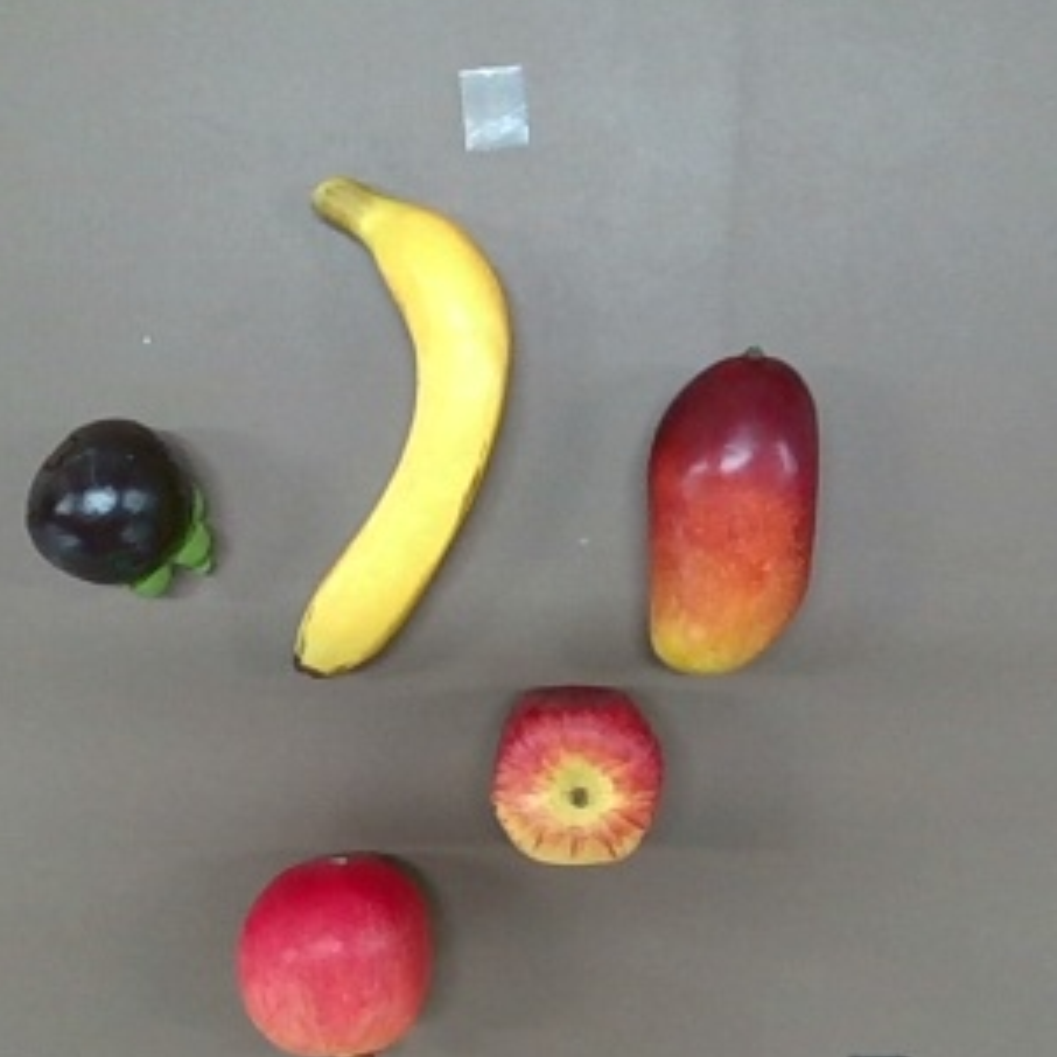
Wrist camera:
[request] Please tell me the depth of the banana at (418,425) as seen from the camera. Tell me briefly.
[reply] 50.5 centimeters or so.
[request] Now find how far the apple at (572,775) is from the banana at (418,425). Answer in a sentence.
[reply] My estimate is 14.1 centimeters.
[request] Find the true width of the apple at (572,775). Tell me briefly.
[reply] Something like 6.2 centimeters.
